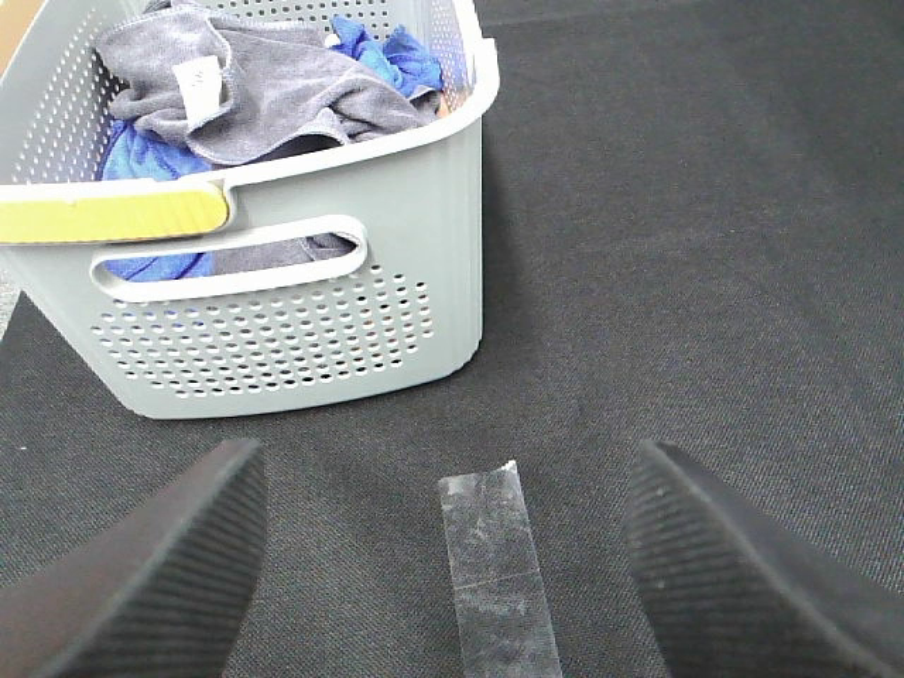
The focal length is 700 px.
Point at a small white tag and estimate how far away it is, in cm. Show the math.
Position in the image: (201, 84)
Opposite edges: (183, 95), (221, 84)
Span in the image = sqrt((221 - 183)^2 + (95 - 84)^2) = 40 px
Physical span ≈ 2.5 cm
Distance = focal length * physical span / span in the image = 700 * 2.5 / 40 = 43.8 cm
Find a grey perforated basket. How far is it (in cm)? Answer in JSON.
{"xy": [284, 331], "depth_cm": 35.2}
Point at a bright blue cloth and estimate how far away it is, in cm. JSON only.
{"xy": [390, 54], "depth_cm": 59.6}
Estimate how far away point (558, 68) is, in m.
0.648
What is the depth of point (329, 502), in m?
0.383
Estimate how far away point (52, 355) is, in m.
0.461
